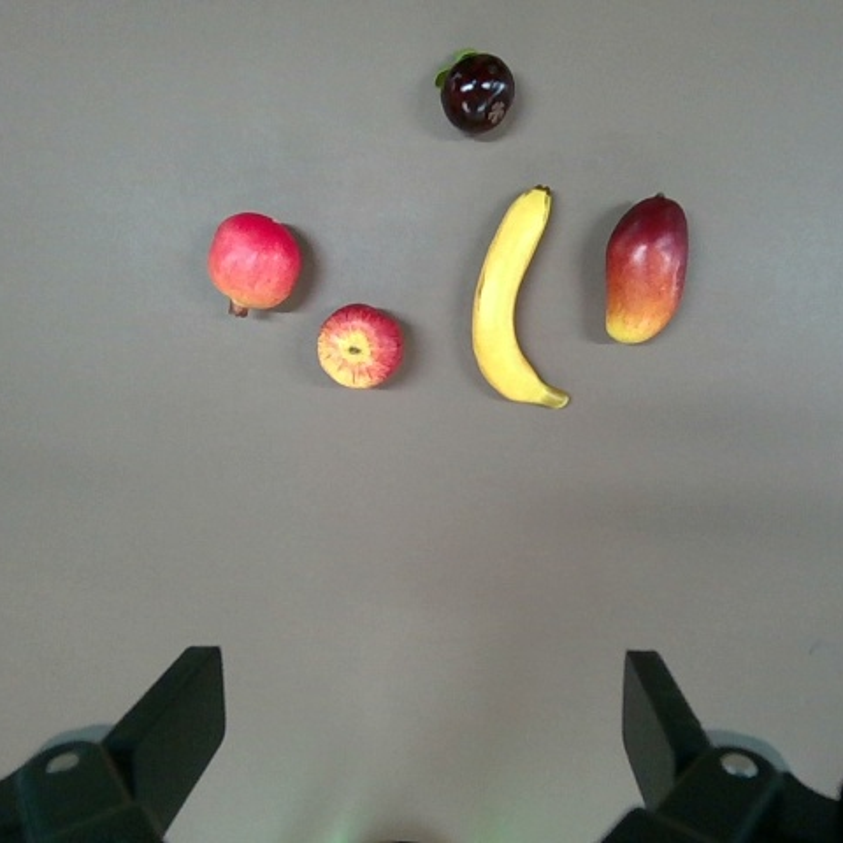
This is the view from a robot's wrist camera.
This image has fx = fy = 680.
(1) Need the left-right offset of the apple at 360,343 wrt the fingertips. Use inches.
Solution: I'd say 3.1 inches to the left.
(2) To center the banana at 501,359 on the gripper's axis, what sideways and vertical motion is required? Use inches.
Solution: Move 1.6 inches to the right and 3.3 inches up.
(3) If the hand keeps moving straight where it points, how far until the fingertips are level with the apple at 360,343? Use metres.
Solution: About 0.413 metres.
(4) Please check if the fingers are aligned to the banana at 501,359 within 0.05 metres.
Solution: No.
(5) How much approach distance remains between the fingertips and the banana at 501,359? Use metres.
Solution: 0.435 metres from the fingertips.
